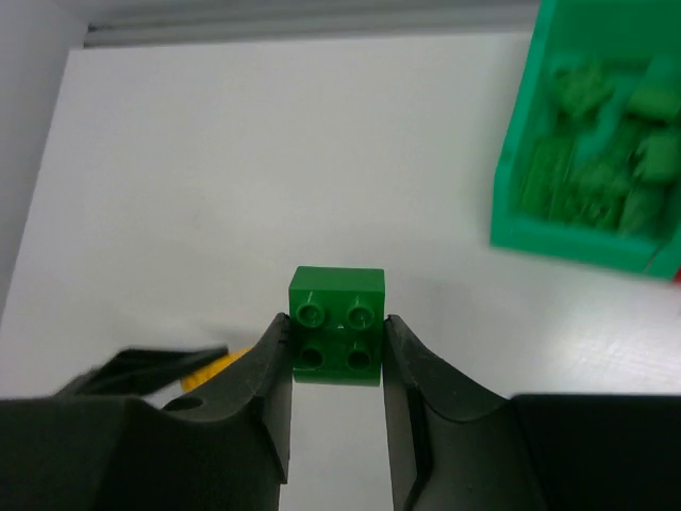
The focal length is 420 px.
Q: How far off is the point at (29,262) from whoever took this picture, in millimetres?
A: 599 mm
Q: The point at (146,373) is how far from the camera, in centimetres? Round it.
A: 28 cm
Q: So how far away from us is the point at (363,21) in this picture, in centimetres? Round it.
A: 45 cm
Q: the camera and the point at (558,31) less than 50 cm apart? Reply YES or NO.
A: YES
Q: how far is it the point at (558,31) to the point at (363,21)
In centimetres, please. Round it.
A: 22 cm
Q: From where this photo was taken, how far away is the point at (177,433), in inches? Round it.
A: 2 in
